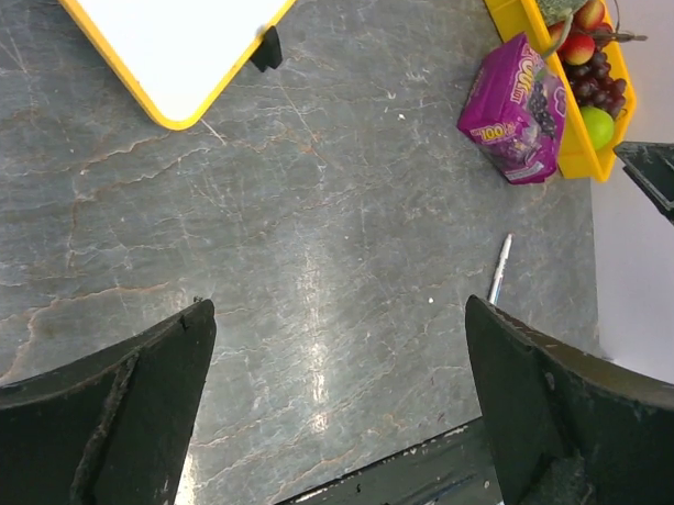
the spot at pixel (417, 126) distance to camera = 47.7 cm
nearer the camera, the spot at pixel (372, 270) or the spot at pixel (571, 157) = The spot at pixel (372, 270)
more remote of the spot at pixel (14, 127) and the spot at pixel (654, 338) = The spot at pixel (654, 338)
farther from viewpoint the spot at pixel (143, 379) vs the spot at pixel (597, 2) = The spot at pixel (597, 2)
